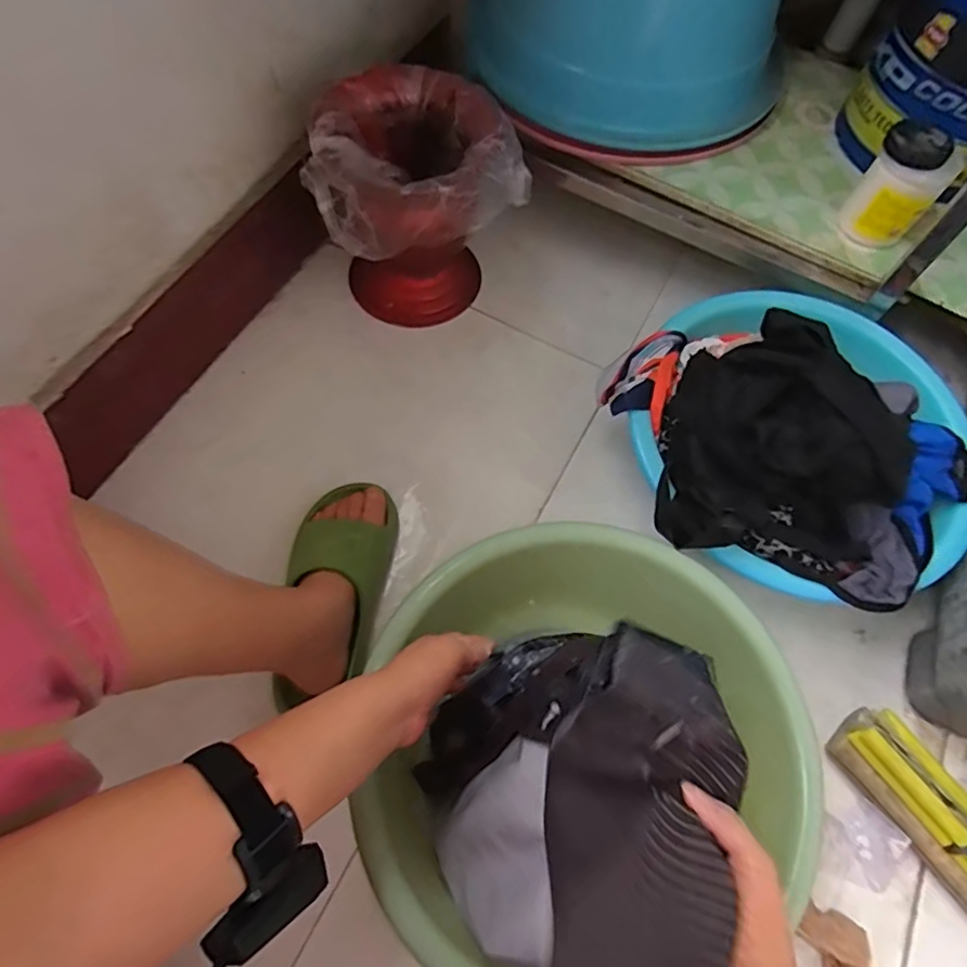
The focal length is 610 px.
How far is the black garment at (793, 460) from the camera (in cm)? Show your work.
Opposite edges: (795, 314), (795, 575)
Real size ≈ 25.1 cm
Size in the image = 575 - 314 = 261 px
Depth = focal length × real size / size in the image = 610 × 25.1 / 261 = 58.7 cm
